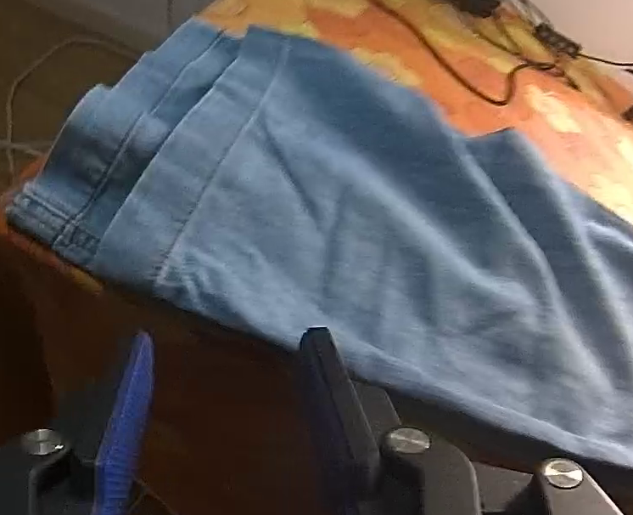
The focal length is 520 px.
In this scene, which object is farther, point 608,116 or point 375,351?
point 608,116

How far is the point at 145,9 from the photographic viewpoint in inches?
30.04

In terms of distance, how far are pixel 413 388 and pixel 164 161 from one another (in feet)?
0.481

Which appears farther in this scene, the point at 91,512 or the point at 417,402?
the point at 417,402

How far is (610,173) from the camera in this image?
1.458 feet

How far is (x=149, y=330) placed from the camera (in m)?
0.212

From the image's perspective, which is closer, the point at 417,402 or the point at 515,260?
the point at 417,402

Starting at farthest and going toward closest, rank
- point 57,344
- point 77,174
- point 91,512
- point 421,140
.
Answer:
point 421,140
point 57,344
point 77,174
point 91,512

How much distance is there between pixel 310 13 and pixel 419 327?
11.78 inches

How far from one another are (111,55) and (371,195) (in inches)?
27.80

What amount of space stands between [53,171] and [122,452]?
6.57 inches

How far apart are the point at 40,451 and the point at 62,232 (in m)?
0.148

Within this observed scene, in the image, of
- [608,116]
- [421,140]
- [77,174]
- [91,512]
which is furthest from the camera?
[608,116]

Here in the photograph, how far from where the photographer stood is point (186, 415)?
10.22 inches

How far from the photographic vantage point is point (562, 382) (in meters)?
0.244

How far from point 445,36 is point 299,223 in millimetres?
342

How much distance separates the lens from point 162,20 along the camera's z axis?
0.772 metres

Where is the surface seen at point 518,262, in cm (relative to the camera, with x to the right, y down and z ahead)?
(11.4, 0.5, 27.8)

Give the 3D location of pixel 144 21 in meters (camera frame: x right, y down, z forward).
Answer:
(-0.282, -0.397, 0.779)

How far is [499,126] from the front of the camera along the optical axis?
0.402 metres

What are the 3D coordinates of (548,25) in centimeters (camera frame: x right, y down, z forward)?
(33.8, -30.8, 62.8)

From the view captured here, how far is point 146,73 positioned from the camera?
278 mm

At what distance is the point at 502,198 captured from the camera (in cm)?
30.5
